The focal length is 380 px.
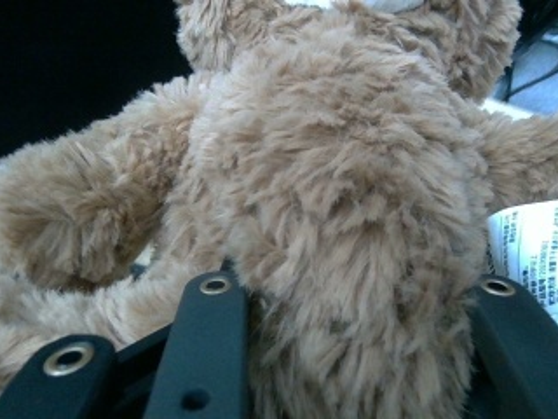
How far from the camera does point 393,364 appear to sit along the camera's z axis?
0.064 metres

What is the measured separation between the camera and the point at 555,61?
57.92 inches

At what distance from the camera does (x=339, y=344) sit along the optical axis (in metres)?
0.066

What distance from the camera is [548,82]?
4.610 ft

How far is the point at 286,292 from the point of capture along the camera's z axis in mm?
70

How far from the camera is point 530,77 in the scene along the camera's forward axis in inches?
57.06

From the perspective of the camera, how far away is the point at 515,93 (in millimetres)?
1413
